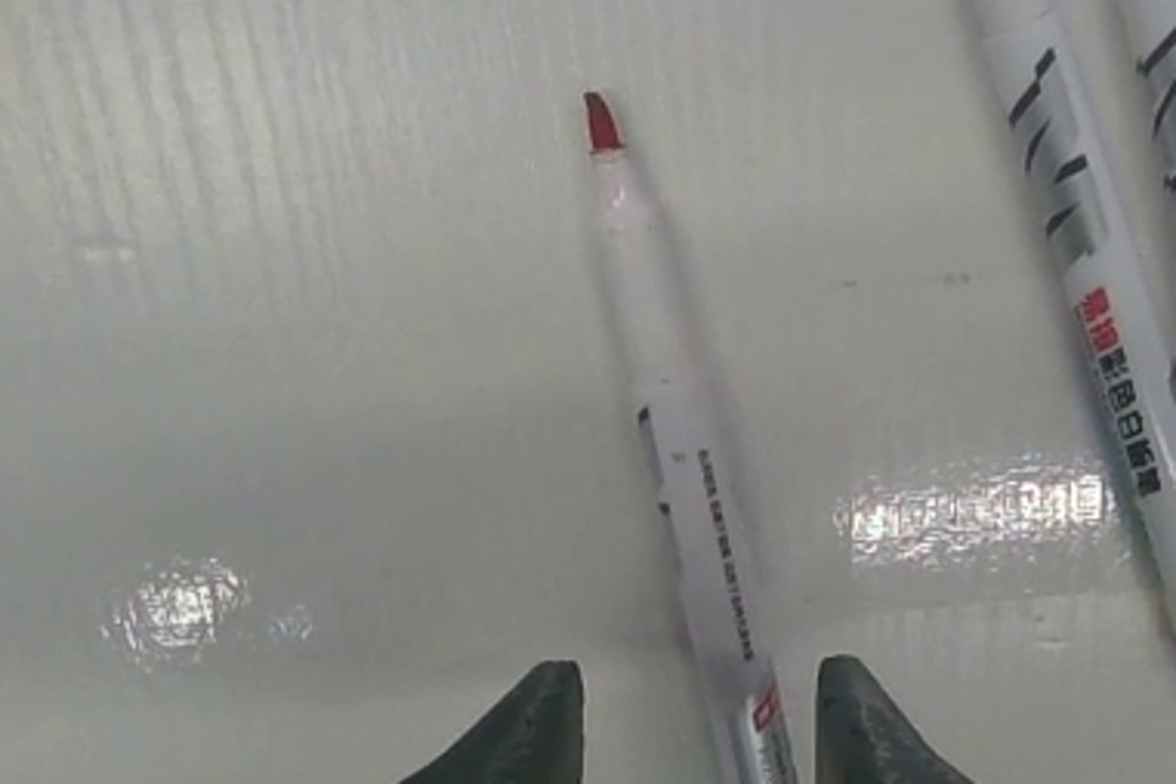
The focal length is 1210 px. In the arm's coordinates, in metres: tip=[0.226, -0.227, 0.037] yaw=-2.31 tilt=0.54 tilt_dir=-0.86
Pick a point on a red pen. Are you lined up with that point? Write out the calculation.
Red pen: at (705, 563)
Spot straight below the gripper: (695, 620)
Gap right in the image ≈ 0.001 m
Gap up in the image ≈ 0.009 m
Image right, in the arm's axes = (cos(yaw), sin(yaw)) = (cos(-2.31), sin(-2.31)) = (-0.674, -0.739)
Image up, in the arm's axes = (-sin(yaw), cos(yaw)) = (0.739, -0.674)
Move = gap right × image right + gap up × image up = 0.001 × (-0.674, -0.739) + 0.009 × (0.739, -0.674) = (0.006, -0.007) m
Target = tip + move = (0.226, -0.227) + (0.006, -0.007) = (0.232, -0.234) m
Distance to move = √(0.006² + (-0.007)²) = 0.009 m
Lined up (within 0.02 m)? 0.009 < 0.02, so yes
